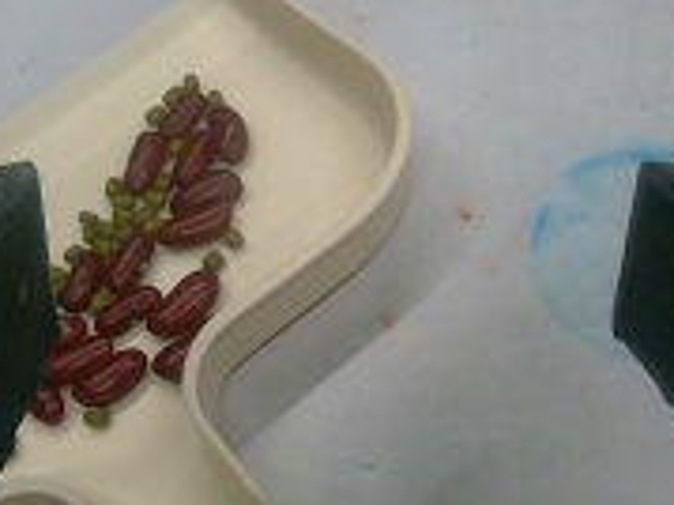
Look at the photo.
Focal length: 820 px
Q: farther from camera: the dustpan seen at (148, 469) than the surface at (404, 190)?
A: no
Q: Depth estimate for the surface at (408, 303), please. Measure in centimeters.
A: The depth is 16.3 cm.
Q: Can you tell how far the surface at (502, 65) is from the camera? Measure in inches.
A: It's about 7.6 in away.
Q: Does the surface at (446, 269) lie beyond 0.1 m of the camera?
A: yes
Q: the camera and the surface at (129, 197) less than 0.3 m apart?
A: yes
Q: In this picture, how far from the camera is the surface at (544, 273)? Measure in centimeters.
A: The surface at (544, 273) sits about 16.2 cm away.
